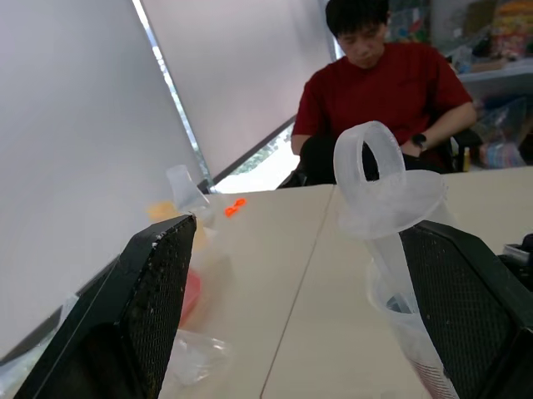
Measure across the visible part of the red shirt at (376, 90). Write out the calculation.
Physical size ≈ 56.4 cm
Opposite edges: (306, 84), (471, 99)
Size in pixels = √((471 - 306)² + (99 - 84)²) = 166 px
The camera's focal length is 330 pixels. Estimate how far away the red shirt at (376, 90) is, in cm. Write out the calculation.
Distance = focal length · physical size / size in pixels = 330 · 56.4 / 166 = 112.1 cm
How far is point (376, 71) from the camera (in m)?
1.103
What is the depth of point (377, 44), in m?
1.026
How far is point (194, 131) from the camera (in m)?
1.008
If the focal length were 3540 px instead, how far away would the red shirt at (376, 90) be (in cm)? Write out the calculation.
Distance = focal length · physical size / size in pixels = 3540 · 56.4 / 166 = 1202.7 cm
